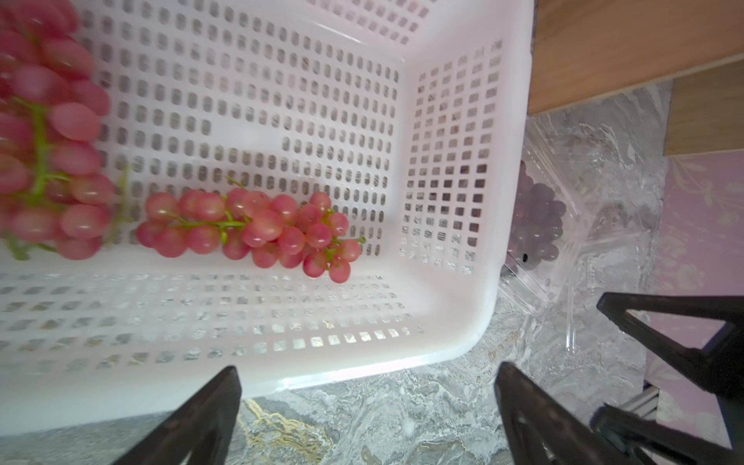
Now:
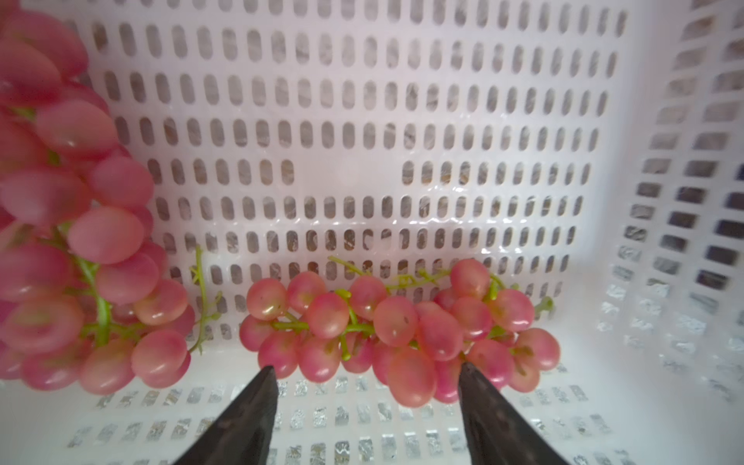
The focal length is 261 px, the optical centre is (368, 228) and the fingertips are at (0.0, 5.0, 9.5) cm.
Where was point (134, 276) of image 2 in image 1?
[86, 154]
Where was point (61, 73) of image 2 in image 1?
[68, 25]
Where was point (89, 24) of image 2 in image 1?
[82, 10]
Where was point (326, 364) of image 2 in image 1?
[208, 240]
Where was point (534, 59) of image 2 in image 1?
[355, 100]
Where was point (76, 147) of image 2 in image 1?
[69, 67]
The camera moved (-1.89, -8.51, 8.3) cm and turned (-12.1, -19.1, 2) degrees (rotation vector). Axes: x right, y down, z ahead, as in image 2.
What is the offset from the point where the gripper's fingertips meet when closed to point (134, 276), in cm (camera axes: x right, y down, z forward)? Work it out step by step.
In image 1: (86, 154)
Lens distortion: small
Without the rotation = (86, 154) rotated by (12.1, 19.1, -2) degrees = (214, 123)
Disparity in y = 123 − 276 = -153 px
Pixels from centre = 123 − 228 = -105 px
Depth = (focal length × move down − pixels from centre × move ahead) ÷ disparity = (261 × (-8.51) − (-105) × 8.3) ÷ (-153) = (-2221.11 − (-871.5)) ÷ (-153) = -1349.61 ÷ (-153) = 8.8 cm
Right of the camera = (x − centre x) × depth ÷ focal length = (134 − 368) × 8.8 ÷ 261 = -7.9 cm
Down from the camera = (y − centre y) × depth ÷ focal length = (276 − 228) × 8.8 ÷ 261 = 1.6 cm
Offset = (right, down, depth) − fingertips = (-7.9, 1.6, 8.8) − (0.0, 5.0, 9.5) = (-7.9, -3.4, -0.7) cm
Between the fingers? no
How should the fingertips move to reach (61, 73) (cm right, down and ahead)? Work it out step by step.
In image 1: (68, 25)
Lens distortion: small
Without the rotation = (68, 25) rotated by (12.1, 19.1, -2) degrees = (182, 6)
Disparity in x = 182 − 61 = 121 px
Pixels from centre = 182 − 368 = -186 px
Depth = (focal length × move right − pixels from centre × move ahead) ÷ disparity = (261 × (-1.89) − (-186) × 8.3) ÷ 121 = (-493.29 − (-1543.8)) ÷ 121 = 1050.51 ÷ 121 = 8.7 cm
Right of the camera ≈ -10.2 cm
Down from the camera ≈ -4.8 cm
Offset = (right, down, depth) − fingertips = (-10.2, -4.8, 8.7) − (0.0, 5.0, 9.5) = (-10.2, -9.8, -0.8) cm
Between the fingers? no
